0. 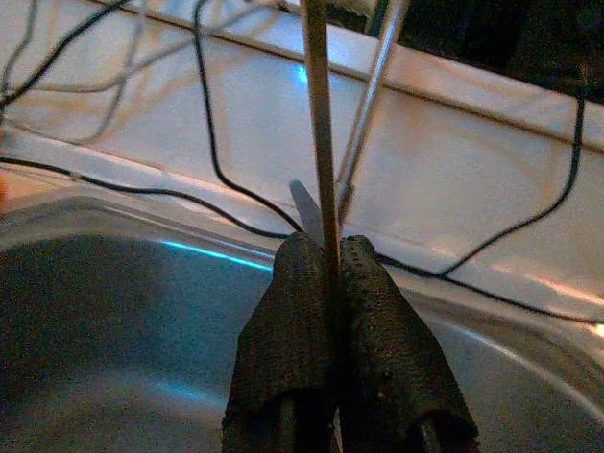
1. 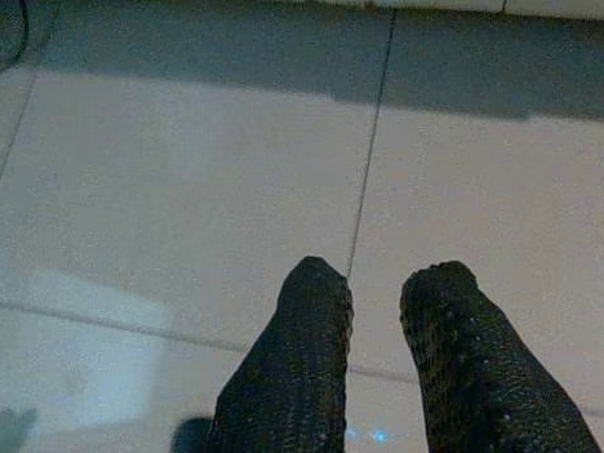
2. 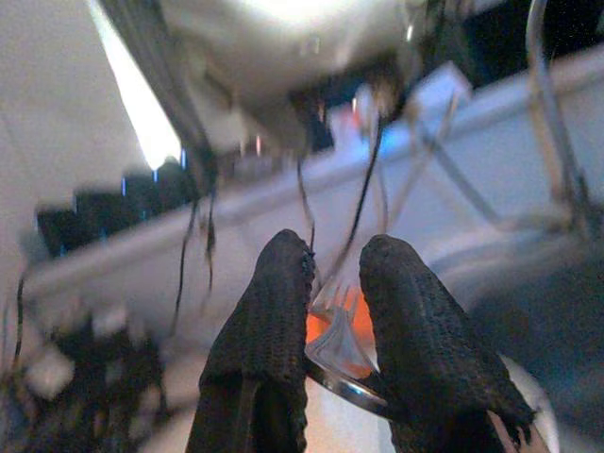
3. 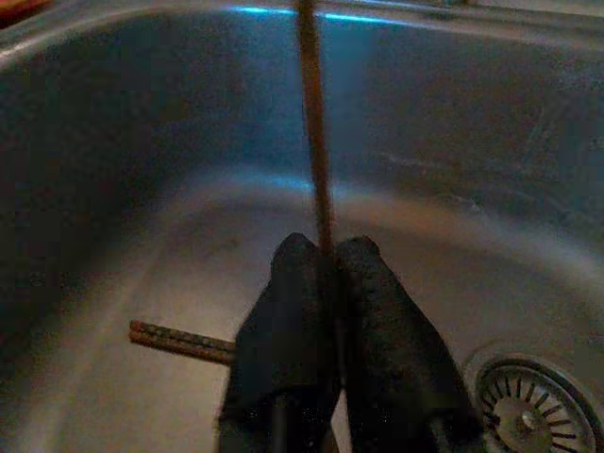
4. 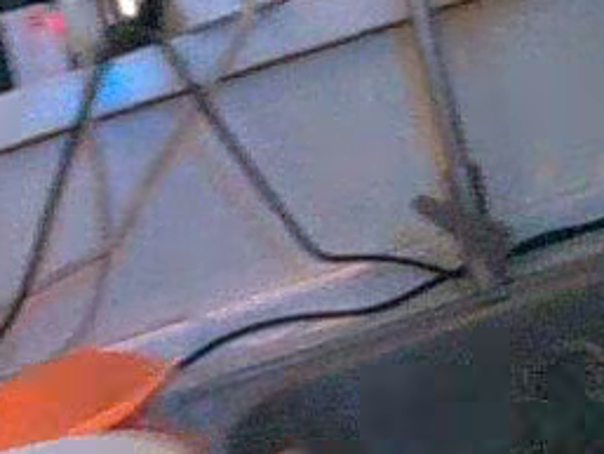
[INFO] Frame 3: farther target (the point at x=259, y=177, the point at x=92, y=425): The point at x=259, y=177.
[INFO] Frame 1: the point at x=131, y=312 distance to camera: 28.3 in.
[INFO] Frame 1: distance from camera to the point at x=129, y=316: 28.3 in.
